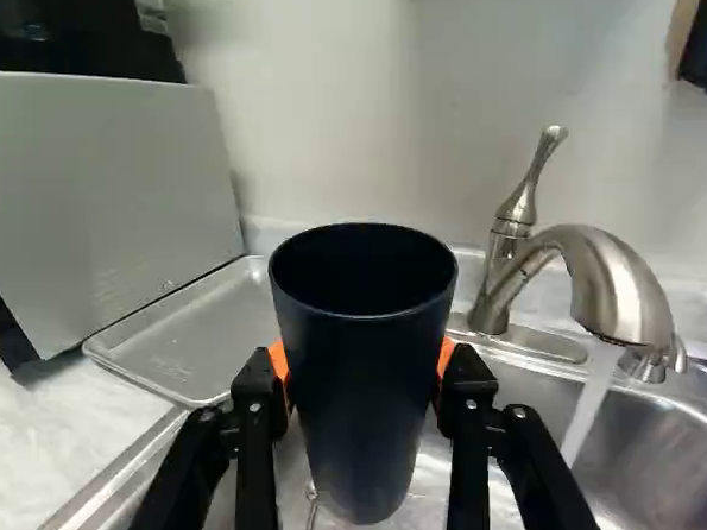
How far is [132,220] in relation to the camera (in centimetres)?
40.3

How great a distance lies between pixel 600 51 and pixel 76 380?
0.750 metres

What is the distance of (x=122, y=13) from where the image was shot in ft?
1.250

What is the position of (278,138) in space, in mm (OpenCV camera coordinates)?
(-137, -231, 546)

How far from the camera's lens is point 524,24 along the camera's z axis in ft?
1.172

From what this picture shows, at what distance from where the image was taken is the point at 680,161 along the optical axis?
339 millimetres

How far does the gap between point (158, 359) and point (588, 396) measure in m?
0.453

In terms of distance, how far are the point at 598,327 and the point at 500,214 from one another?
0.221m

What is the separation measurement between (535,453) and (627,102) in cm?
45.3

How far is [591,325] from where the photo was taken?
163 mm

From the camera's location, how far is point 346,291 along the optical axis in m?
0.161

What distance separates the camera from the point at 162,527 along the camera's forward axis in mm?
78

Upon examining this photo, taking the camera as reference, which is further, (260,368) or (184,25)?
(184,25)

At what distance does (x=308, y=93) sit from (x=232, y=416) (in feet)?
1.677

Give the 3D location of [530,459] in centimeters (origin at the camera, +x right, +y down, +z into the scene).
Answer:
(6.4, 7.0, 9.5)

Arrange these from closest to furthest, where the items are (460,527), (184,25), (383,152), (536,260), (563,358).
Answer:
(460,527) < (536,260) < (563,358) < (383,152) < (184,25)

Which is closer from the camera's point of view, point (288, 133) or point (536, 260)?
point (536, 260)

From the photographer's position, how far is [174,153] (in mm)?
445

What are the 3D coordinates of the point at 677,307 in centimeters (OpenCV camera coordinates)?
(45.3, 5.8, 37.0)

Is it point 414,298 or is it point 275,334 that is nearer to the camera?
point 414,298

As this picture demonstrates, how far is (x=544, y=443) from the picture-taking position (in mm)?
99

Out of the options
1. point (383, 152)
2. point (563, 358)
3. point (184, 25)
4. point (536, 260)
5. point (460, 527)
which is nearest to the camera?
point (460, 527)

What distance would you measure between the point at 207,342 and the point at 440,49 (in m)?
0.516
